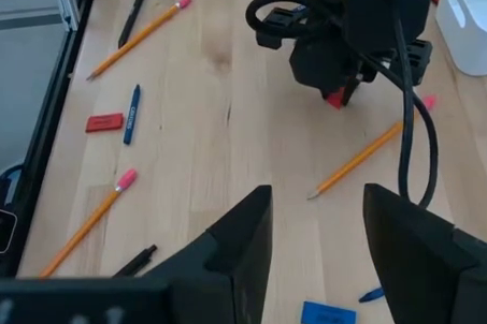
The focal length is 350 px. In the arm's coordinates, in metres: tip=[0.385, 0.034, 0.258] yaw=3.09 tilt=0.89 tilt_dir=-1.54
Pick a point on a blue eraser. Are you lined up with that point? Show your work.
Blue eraser: at (327, 318)
Where the gripper would land if lowered straight down: (327, 295)
Error right in the image ≈ -0.001 m
Error up in the image ≈ -0.019 m
Image right, in the arm's axes = (cos(yaw), sin(yaw)) = (cos(3.09), sin(3.09)) = (-0.999, 0.052)
Image up, in the arm's axes = (-sin(yaw), cos(yaw)) = (-0.052, -0.999)
Move = error right × image right + error up × image up = -0.001 × (-0.999, 0.052) + (-0.019) × (-0.052, -0.999) = (0.002, 0.019) m
New position = tip + move = (0.385, 0.034) + (0.002, 0.019) = (0.387, 0.053) m
Distance to move = √(0.002² + 0.019²) = 0.019 m
Lined up (within 0.02 m)? 0.019 < 0.02, so yes
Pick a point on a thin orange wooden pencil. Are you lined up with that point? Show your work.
Thin orange wooden pencil: at (346, 167)
Where the gripper would land if lowered straight down: (327, 295)
Error right in the image ≈ 0.028 m
Error up in the image ≈ 0.133 m
Image right, in the arm's axes = (cos(yaw), sin(yaw)) = (cos(3.09), sin(3.09)) = (-0.999, 0.052)
Image up, in the arm's axes = (-sin(yaw), cos(yaw)) = (-0.052, -0.999)
Move = error right × image right + error up × image up = 0.028 × (-0.999, 0.052) + 0.133 × (-0.052, -0.999) = (-0.035, -0.131) m
New position = tip + move = (0.385, 0.034) + (-0.035, -0.131) = (0.350, -0.097) m
Distance to move = √((-0.035)² + (-0.131)²) = 0.136 m
Lined up (within 0.02 m)? 0.136 ≥ 0.02, so no
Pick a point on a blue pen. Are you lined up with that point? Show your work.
Blue pen: at (135, 92)
Where the gripper would land if lowered straight down: (327, 295)
Error right in the image ≈ -0.244 m
Error up in the image ≈ 0.252 m
Image right, in the arm's axes = (cos(yaw), sin(yaw)) = (cos(3.09), sin(3.09)) = (-0.999, 0.052)
Image up, in the arm's axes = (-sin(yaw), cos(yaw)) = (-0.052, -0.999)
Move = error right × image right + error up × image up = -0.244 × (-0.999, 0.052) + 0.252 × (-0.052, -0.999) = (0.231, -0.264) m
New position = tip + move = (0.385, 0.034) + (0.231, -0.264) = (0.616, -0.230) m
Distance to move = √(0.231² + (-0.264)²) = 0.351 m
Lined up (within 0.02 m)? 0.351 ≥ 0.02, so no
